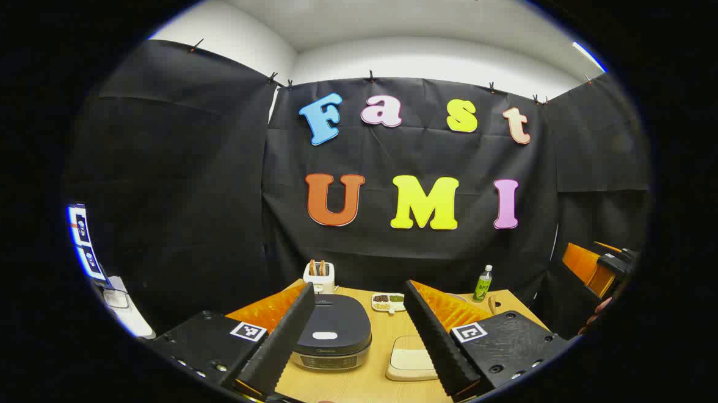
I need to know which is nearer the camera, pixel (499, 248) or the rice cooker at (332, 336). The rice cooker at (332, 336).
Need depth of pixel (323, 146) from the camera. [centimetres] 99 centimetres.
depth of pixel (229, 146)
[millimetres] 780 millimetres.
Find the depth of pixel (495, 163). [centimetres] 80 centimetres.
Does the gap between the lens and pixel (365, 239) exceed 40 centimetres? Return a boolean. True
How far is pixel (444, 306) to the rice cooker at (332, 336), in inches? 12 inches.
